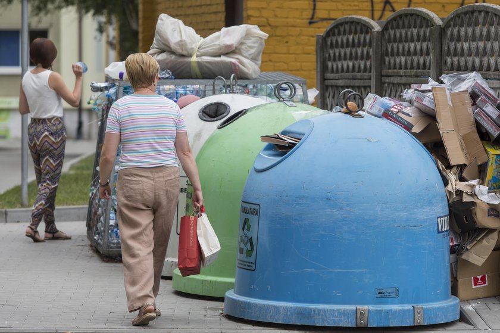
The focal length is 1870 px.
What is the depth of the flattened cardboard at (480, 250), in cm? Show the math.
Endpoints: (496, 230), (472, 263)
Real size ≈ 24.9 cm
Size in pixels = √((496 - 472)² + (263 - 230)²) = 41 px
Distance from the camera = focal length × real size / size in pixels = 1870 × 24.9 / 41 = 1135.7 cm
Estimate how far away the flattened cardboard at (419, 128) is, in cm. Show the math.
Endpoints: (403, 110), (439, 141)
Real size ≈ 30.6 cm
Size in pixels = √((439 - 403)² + (141 - 110)²) = 48 px
Distance from the camera = focal length × real size / size in pixels = 1870 × 30.6 / 48 = 1192.1 cm
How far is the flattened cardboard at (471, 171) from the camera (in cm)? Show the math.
Endpoints: (473, 159), (473, 180)
Real size ≈ 12.5 cm
Size in pixels = 180 - 159 = 21 px
Distance from the camera = focal length × real size / size in pixels = 1870 × 12.5 / 21 = 1113.1 cm
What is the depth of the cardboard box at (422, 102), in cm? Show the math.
Endpoints: (411, 99), (435, 113)
Real size ≈ 17.6 cm
Size in pixels = √((435 - 411)² + (113 - 99)²) = 28 px
Distance from the camera = focal length × real size / size in pixels = 1870 × 17.6 / 28 = 1175.4 cm
